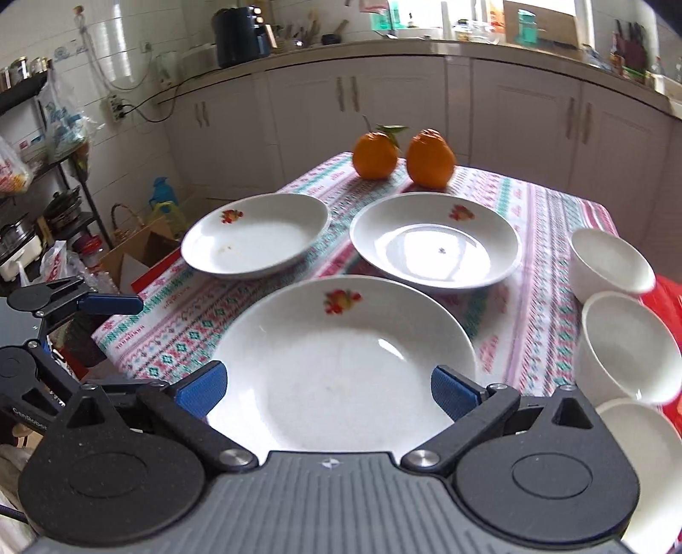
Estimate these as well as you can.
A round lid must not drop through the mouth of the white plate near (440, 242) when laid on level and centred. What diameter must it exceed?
Around 0.171 meters.
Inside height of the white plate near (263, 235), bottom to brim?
Around 0.028 meters.
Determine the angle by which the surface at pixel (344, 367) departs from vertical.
Around 88°.
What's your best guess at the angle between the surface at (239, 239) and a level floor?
Around 4°.
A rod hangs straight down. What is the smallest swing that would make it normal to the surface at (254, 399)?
Around 25°.
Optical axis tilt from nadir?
Around 52°.
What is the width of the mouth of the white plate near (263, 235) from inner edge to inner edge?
Around 0.169 meters.
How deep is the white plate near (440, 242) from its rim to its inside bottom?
Around 0.029 meters.
